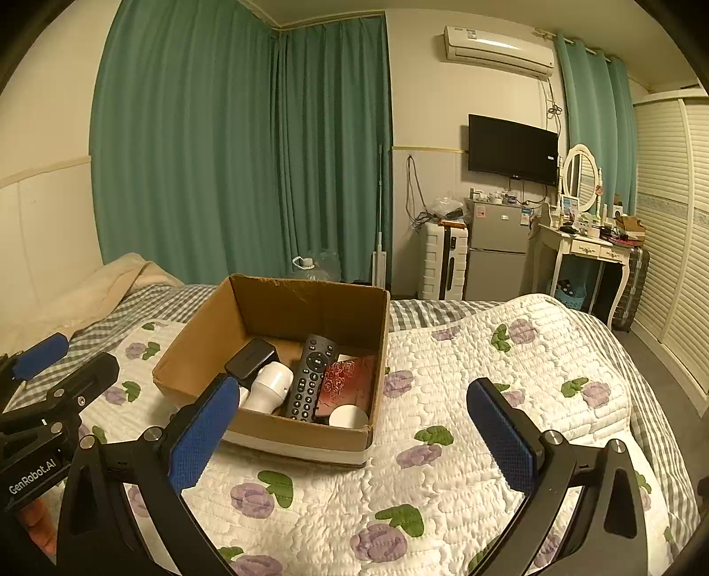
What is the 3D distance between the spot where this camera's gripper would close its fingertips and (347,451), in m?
0.133

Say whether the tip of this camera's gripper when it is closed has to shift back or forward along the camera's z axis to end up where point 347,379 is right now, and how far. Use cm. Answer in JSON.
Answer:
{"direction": "forward", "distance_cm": 15.8}

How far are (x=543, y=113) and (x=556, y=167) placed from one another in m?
0.459

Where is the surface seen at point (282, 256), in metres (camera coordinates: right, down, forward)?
(-0.615, -0.344, 2.263)

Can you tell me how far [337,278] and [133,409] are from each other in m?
1.963

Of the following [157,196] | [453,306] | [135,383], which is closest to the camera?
[135,383]

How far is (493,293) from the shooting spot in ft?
5.386

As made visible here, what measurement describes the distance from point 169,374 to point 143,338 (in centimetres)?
22.9

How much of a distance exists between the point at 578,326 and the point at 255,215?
75.24 inches

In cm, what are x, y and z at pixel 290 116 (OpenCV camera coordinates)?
(-52.2, -147.0, 182.9)

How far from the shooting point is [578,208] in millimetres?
1432

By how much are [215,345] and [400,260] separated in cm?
190.6

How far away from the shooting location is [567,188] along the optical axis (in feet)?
4.752

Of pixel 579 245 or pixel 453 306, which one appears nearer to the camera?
pixel 453 306

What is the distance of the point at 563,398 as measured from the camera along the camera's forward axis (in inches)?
8.56

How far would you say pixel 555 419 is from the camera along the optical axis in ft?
0.651

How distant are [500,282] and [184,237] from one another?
1.884 meters

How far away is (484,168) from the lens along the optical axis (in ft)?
5.323

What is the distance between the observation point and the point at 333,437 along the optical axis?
19.5 cm

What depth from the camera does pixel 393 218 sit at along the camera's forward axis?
2.001 metres

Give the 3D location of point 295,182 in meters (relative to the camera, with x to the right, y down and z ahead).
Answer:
(-0.482, -0.929, 2.053)

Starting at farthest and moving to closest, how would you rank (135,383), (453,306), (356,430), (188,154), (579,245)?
(579,245), (188,154), (453,306), (135,383), (356,430)

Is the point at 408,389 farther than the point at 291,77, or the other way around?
the point at 291,77

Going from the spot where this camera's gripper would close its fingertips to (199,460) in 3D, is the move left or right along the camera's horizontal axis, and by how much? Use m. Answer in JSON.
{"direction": "left", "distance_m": 0.050}

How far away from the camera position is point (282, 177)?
78.88 inches

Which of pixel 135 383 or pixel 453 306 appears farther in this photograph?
pixel 453 306

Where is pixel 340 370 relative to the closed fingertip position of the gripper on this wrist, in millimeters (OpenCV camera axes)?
(-18, 46, 173)
